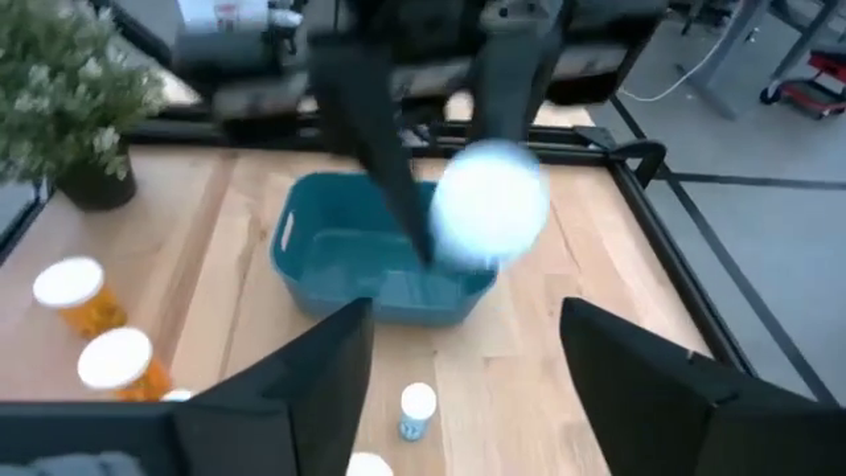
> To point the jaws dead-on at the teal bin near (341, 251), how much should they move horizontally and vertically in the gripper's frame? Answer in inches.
Left 4.1 inches, down 4.9 inches
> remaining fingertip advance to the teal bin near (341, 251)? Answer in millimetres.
345 millimetres
